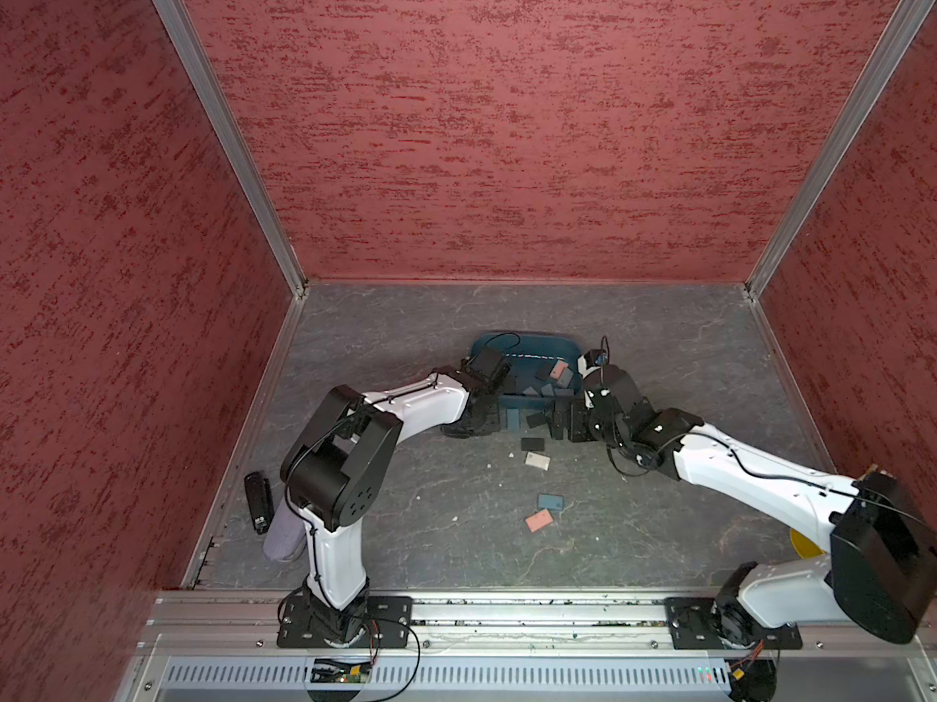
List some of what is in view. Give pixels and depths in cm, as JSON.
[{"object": "pink eraser", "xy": [542, 519], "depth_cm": 85.4}, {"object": "cream white eraser", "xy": [536, 459], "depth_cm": 93.0}, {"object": "aluminium front rail", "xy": [446, 626], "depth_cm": 76.6}]
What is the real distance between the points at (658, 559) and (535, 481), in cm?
24.8
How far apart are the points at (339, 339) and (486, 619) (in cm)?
66.9
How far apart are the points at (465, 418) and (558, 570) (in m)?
0.33
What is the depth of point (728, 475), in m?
0.53
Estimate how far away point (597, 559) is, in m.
0.82
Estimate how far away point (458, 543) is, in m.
0.84
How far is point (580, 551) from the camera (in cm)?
83.1
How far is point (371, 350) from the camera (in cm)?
110.1
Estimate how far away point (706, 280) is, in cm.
126.4
